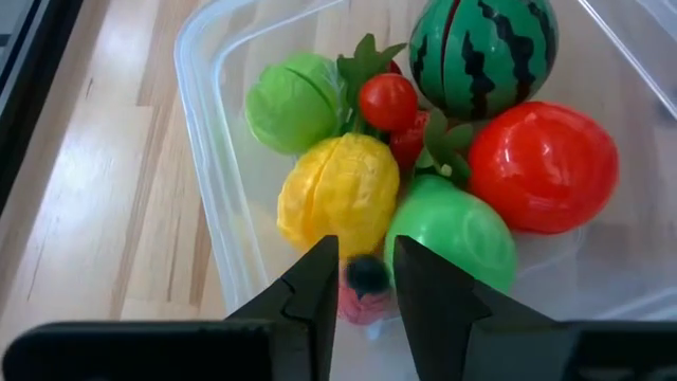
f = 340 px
Looking at this photo, what's the depth of pixel (650, 43) (inches)? A rough figure will do. It's 7 in away.
Looking at this photo, what's the depth of the small red cherry tomato located at (388, 101) (inches)? A rough figure will do. It's 5 in away.
Looking at this photo, what's the depth of the green fruit located at (455, 233) (inches)? A rough figure will do. It's 5 in away.
Looking at this photo, what's the depth of pixel (414, 66) (inches)? A rough figure will do. It's 6 in away.
Looking at this photo, what's the depth of the striped watermelon located at (483, 53) (inches)? A rough figure will do. It's 5 in away.
Looking at this photo, what's the depth of the small dark berry located at (367, 274) (inches)? A rough figure will do. It's 5 in away.
Tell me the distance between the camera and pixel (95, 214). (in inches) A rough figure will do. It's about 8 in away.
